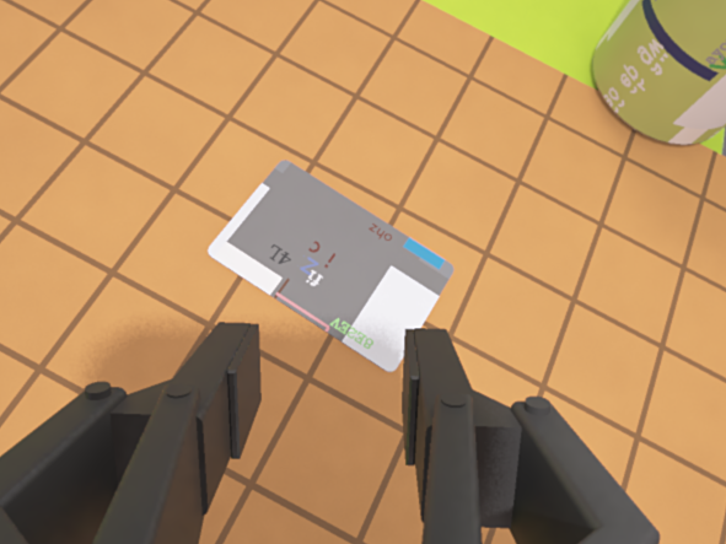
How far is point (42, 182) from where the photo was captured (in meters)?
0.237

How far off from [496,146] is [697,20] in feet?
0.298

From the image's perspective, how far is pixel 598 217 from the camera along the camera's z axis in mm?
279

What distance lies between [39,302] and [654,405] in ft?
0.782

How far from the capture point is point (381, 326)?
0.788 feet

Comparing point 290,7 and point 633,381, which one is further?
point 290,7

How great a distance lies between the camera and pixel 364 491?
217 mm

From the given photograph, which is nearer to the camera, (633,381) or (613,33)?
(633,381)

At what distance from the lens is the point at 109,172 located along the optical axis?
9.59 inches

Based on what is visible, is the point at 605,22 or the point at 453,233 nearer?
the point at 453,233

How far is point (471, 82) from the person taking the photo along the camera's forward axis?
0.295 m

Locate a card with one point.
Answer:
(333, 263)

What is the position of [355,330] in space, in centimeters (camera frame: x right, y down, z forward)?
(-0.3, 2.3, 23.7)

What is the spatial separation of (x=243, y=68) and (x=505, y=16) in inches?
5.47

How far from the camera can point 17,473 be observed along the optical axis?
0.297 feet

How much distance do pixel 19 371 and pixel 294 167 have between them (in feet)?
0.419

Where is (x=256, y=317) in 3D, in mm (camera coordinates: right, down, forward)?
(-40, 17, 233)

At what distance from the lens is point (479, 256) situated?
261 mm

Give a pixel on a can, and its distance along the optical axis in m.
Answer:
(678,55), 0.259 m
